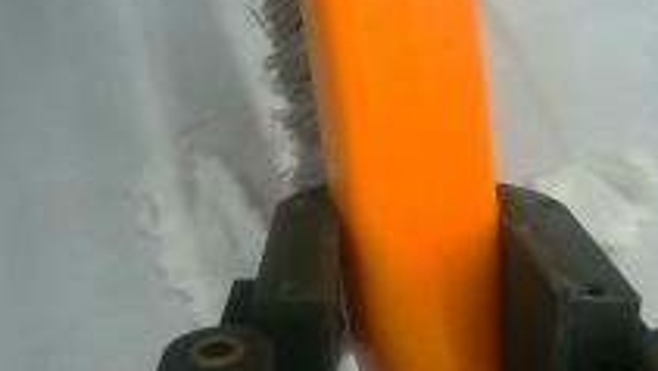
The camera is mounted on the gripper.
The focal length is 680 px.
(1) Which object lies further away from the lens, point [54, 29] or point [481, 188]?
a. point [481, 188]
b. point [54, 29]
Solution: b
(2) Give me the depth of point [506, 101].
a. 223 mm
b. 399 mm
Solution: a
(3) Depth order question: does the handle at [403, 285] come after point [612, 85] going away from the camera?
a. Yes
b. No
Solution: b
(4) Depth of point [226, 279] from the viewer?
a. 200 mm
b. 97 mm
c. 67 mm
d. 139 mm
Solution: a
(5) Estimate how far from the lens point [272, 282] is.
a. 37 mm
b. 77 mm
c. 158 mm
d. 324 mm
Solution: b
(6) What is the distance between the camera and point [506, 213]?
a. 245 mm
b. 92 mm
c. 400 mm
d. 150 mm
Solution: b
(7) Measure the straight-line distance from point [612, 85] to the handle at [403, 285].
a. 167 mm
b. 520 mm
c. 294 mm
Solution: a
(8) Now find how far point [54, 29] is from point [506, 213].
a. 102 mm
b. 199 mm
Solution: b
